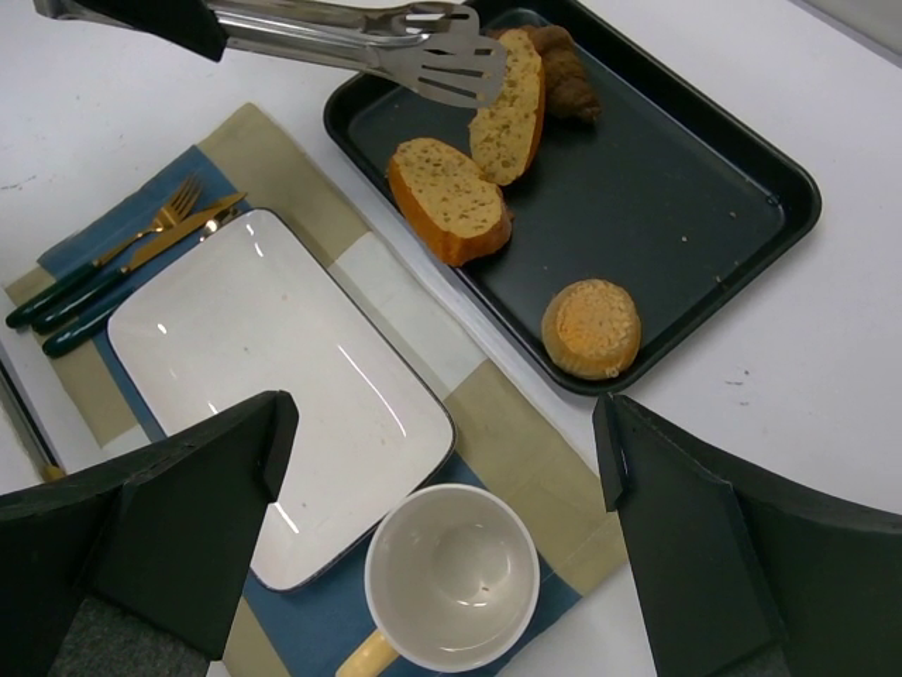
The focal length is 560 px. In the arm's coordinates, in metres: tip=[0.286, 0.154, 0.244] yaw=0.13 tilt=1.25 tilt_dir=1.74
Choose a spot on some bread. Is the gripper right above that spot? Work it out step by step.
Bread: pixel (455, 210)
Spot straight below the gripper: (489, 492)
Gap right in the picture ≈ -0.020 m
Gap up in the picture ≈ 0.187 m
Picture right, in the arm's axes = (cos(yaw), sin(yaw)) = (cos(0.13), sin(0.13)) = (0.992, 0.130)
Picture up, in the arm's axes = (-sin(yaw), cos(yaw)) = (-0.130, 0.992)
Move = gap right · picture right + gap up · picture up = -0.020 · (0.992, 0.130) + 0.187 · (-0.130, 0.992) = (-0.044, 0.183) m
Goal = tip + move = (0.286, 0.154) + (-0.044, 0.183) = (0.242, 0.337) m
Distance to move = √((-0.044)² + 0.183²) = 0.188 m
Lined up (within 0.02 m)? 0.188 ≥ 0.02, so no
